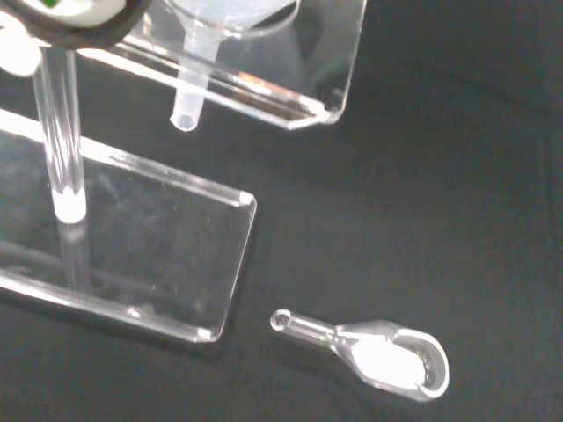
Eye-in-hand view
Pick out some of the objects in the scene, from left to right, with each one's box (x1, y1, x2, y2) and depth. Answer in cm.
1. clear acrylic stand: [0, 0, 365, 342], 30.7 cm
2. clear glass tube: [33, 48, 86, 224], 20.9 cm
3. clear glass funnel: [270, 309, 450, 402], 31.3 cm

